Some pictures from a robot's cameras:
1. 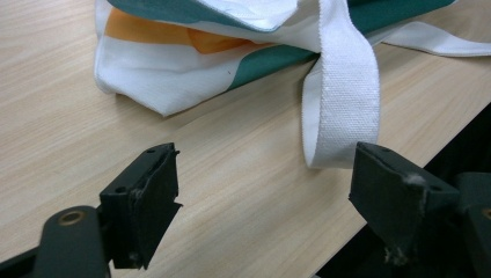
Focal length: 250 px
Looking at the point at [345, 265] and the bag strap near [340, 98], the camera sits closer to the bag strap near [340, 98].
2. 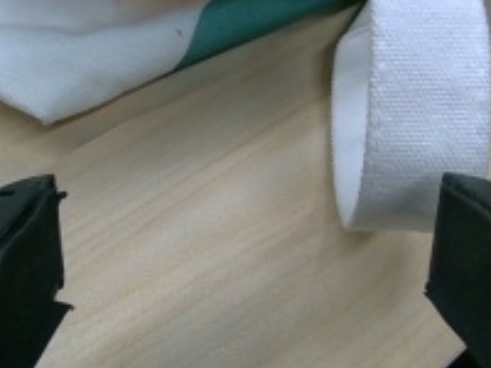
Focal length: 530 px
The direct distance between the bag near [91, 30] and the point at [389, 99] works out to 10.5 centimeters.
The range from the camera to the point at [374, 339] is 14.6 centimeters.
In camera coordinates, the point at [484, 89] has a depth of 10.8 centimeters.
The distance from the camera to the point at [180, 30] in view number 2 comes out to 16.6 centimeters.
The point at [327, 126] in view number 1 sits 10.6 centimeters from the camera.
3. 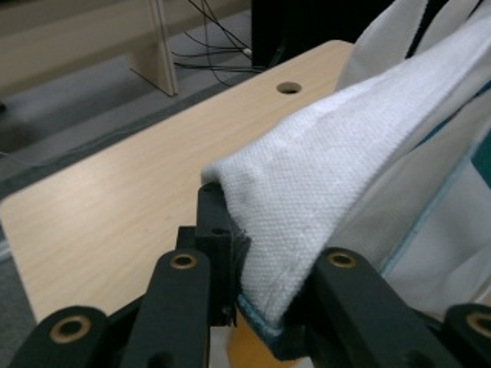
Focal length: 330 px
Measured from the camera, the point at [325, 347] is 7.0 centimeters away.
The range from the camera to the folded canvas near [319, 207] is 7.8 centimeters.
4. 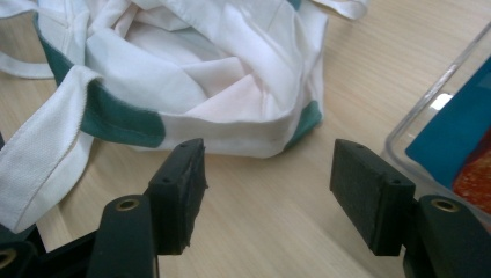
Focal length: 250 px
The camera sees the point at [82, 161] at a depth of 21.3 centimeters.
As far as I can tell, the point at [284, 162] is 20.3 centimeters from the camera.
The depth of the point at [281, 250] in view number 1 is 13.1 centimeters.
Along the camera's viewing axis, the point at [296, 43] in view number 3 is 164.0 centimeters out.
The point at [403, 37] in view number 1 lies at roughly 21.0 centimeters from the camera.
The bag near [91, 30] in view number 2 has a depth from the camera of 16.9 centimeters.
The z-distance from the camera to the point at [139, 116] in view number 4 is 14.0 centimeters.
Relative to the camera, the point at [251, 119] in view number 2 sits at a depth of 17.5 centimeters.
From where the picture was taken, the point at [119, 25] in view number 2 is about 17.0 centimeters away.
